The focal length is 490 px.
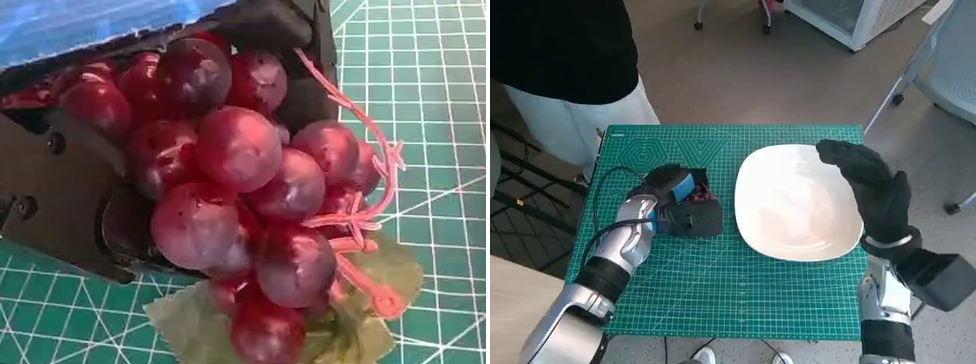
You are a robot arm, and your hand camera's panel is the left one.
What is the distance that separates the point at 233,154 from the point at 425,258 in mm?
82

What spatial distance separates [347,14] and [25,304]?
0.175 meters

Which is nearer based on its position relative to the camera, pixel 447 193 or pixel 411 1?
pixel 447 193

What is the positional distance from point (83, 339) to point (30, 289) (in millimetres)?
27

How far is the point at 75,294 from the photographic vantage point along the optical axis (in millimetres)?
152

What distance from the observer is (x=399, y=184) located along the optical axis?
0.161 meters

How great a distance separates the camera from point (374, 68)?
0.642ft

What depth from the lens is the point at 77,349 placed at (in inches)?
5.58

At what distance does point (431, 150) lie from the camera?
16.7cm

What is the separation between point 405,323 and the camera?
0.133 metres

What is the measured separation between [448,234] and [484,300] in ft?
0.070

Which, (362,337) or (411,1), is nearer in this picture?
(362,337)

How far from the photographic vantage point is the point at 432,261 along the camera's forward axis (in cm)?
14.3

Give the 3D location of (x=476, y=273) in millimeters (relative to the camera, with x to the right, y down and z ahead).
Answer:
(65, 25, 139)

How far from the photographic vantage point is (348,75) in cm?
19.5

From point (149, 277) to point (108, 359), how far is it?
0.026 meters

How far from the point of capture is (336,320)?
11.9 cm

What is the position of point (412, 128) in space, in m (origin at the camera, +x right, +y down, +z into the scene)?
(0.060, -0.019, 0.174)

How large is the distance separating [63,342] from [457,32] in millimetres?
187

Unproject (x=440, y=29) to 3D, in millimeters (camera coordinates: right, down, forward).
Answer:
(84, -65, 204)
